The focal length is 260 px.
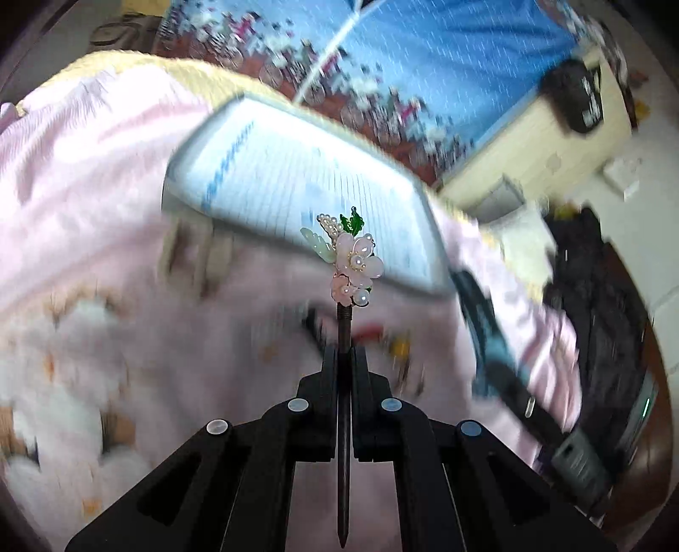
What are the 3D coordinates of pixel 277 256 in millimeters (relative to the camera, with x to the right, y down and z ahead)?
(-56, -26, 226)

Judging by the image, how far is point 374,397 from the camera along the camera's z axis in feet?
0.282

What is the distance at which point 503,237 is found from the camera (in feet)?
2.603

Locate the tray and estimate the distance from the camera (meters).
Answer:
(272,178), 0.274 meters

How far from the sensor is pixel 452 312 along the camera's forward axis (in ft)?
1.120

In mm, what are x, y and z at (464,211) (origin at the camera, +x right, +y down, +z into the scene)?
(690, -413, 1287)

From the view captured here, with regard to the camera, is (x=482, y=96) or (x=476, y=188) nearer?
(x=482, y=96)

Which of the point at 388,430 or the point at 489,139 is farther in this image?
the point at 489,139

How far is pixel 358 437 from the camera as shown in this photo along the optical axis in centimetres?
6.9

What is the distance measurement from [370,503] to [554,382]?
1.648ft

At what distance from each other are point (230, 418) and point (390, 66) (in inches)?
41.22

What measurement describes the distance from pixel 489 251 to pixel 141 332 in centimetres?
66.8

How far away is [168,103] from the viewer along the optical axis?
0.185 metres

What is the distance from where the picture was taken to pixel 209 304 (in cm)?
16.5

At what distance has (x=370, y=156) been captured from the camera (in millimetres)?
397

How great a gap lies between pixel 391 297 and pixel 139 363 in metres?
0.252

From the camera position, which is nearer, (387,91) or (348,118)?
(387,91)

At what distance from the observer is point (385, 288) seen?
11.12 inches

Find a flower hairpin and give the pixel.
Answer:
(345, 323)
